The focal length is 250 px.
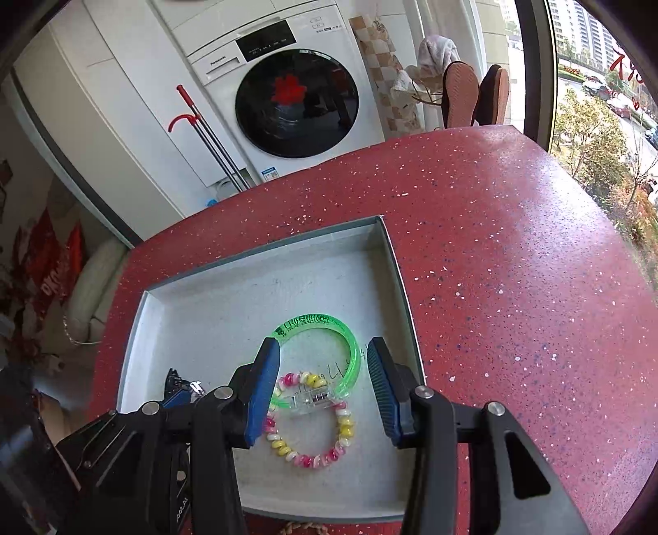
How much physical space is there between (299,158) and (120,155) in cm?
75.1

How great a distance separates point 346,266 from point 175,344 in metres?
0.201

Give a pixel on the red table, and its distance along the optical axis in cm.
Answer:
(514, 288), 15.7 cm

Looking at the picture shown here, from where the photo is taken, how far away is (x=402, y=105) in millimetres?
684

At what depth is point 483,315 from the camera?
0.518 feet

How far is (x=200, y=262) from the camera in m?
0.308

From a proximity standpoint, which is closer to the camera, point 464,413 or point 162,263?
point 464,413

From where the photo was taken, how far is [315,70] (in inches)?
27.70

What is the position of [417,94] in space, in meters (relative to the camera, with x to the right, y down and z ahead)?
(0.297, -0.584, 0.592)

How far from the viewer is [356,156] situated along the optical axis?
31.9cm

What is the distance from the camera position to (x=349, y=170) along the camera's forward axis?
12.03 inches

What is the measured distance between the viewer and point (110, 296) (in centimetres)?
79.3

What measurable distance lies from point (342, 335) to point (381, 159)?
0.236 metres

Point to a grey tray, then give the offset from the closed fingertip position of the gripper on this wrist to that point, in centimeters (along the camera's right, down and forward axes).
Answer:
[214,313], offset (-11.1, -0.3, 11.2)

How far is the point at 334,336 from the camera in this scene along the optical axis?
0.614 ft

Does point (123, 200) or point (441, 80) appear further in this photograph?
point (123, 200)

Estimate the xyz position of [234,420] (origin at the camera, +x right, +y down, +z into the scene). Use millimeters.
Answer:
(-28, 45, 69)

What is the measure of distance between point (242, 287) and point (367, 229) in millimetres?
133

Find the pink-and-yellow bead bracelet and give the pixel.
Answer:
(313,445)

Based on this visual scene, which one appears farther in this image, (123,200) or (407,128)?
(407,128)

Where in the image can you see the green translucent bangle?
(325, 329)
